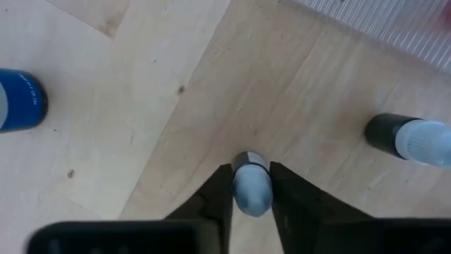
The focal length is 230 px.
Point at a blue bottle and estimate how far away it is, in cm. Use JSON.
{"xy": [20, 100], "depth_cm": 11.3}
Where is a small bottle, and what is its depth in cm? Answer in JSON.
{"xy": [251, 190], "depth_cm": 8.7}
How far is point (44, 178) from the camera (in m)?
0.139
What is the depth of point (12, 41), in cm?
12.6
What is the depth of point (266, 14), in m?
0.115
